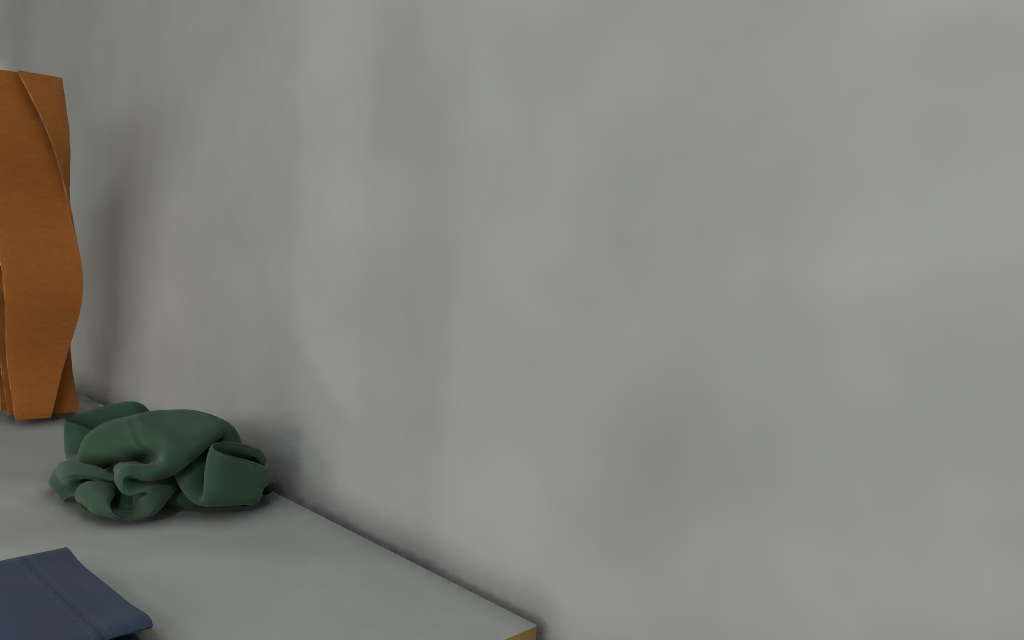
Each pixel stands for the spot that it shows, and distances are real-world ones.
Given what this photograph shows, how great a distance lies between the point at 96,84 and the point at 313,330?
2.532 feet

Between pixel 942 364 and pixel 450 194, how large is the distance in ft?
1.598

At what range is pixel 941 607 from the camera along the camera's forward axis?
0.559m

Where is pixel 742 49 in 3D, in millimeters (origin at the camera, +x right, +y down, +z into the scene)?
(169, -198, 645)

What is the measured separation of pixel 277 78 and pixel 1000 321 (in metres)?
0.869

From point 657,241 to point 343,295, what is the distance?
1.437ft

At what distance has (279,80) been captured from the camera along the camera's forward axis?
1092mm

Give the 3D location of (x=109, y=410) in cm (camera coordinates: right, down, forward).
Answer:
(-52.2, 11.7, 114.1)

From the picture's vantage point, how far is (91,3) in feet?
4.948

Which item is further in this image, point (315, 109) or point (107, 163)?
point (107, 163)

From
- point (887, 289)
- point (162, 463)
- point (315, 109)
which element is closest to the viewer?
point (887, 289)

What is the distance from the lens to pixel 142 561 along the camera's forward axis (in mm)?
866

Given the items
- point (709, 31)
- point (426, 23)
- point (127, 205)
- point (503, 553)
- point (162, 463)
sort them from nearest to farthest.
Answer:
point (709, 31) < point (503, 553) < point (426, 23) < point (162, 463) < point (127, 205)

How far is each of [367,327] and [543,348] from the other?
26.6cm

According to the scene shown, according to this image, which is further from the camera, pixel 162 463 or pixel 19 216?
pixel 19 216

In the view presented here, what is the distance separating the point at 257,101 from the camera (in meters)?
1.131

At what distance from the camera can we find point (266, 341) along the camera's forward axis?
113.5cm

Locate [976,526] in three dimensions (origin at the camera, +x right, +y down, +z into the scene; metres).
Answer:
(0.287, 0.128, 0.543)

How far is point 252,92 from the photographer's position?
1139 mm

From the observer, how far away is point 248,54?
1143 millimetres

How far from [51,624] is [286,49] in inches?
27.55

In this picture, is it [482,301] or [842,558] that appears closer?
[842,558]

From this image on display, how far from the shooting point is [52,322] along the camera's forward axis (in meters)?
1.319
